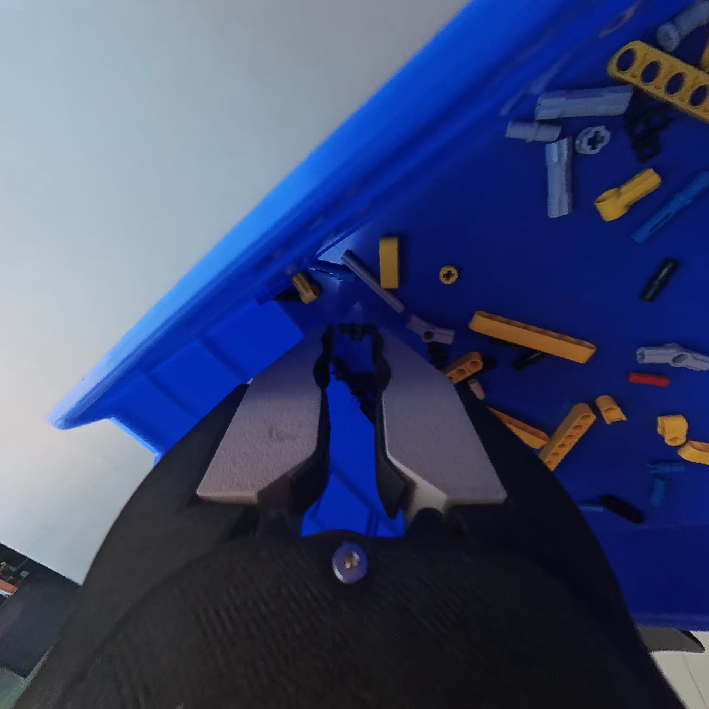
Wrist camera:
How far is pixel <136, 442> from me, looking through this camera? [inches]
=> 12.0 in
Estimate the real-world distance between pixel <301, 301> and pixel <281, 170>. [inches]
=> 2.3 in
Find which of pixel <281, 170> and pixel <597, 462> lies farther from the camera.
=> Pixel <597, 462>
